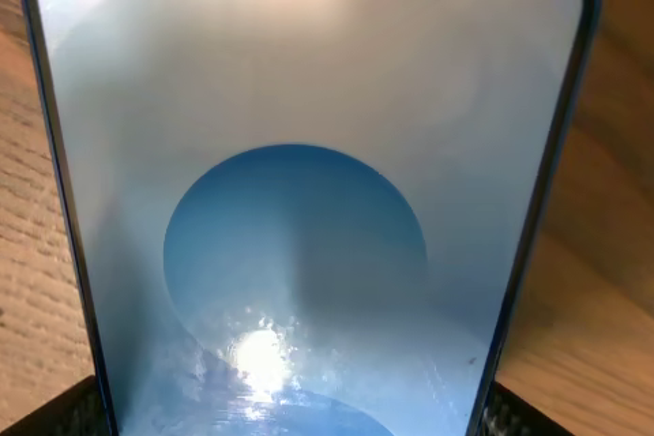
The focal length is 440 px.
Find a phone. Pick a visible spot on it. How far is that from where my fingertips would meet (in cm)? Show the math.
Where the fingertips would meet: at (290, 402), depth ≈ 9.5 cm
Phone: at (308, 142), depth ≈ 6.8 cm
Forward = object depth - fingertip depth = 6.8 - 9.5 = -2.7 cm
Right of the fingertips ≈ 0.3 cm
Down from the fingertips ≈ -5.0 cm
Distance = √(forward² + right² + down²) = √((-2.7)² + 0.3² + (-5.0)²) = 5.7 cm
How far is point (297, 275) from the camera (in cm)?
7.6
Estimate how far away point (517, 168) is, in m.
0.07
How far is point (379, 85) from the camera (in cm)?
6.4
